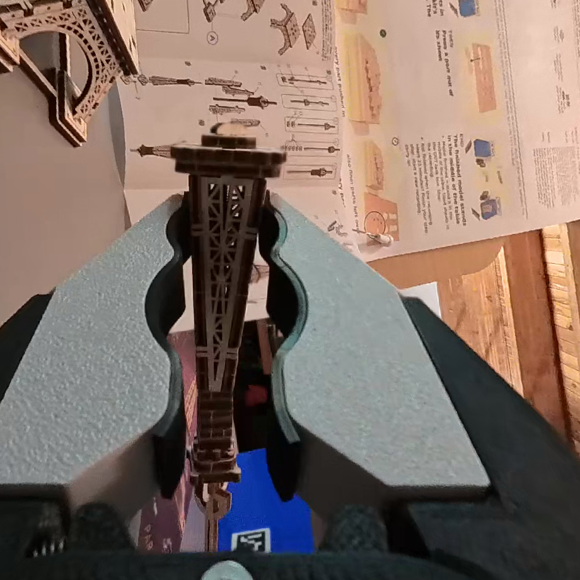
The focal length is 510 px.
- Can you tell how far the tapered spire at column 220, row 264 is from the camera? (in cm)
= 12.8
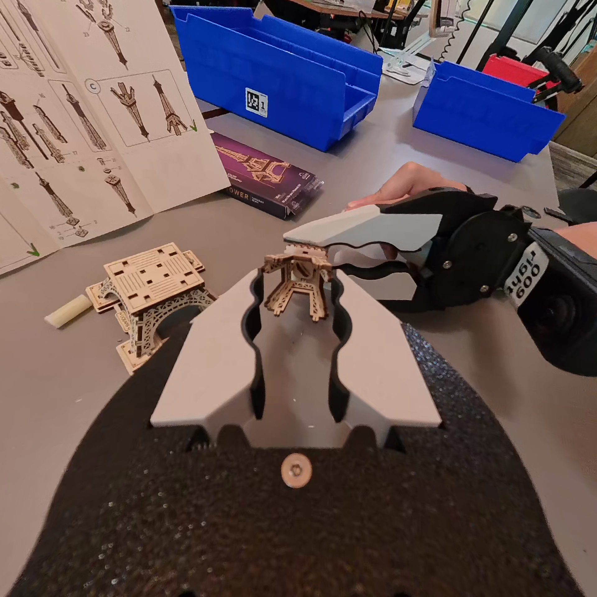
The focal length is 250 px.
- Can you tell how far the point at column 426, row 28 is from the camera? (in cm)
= 422.3
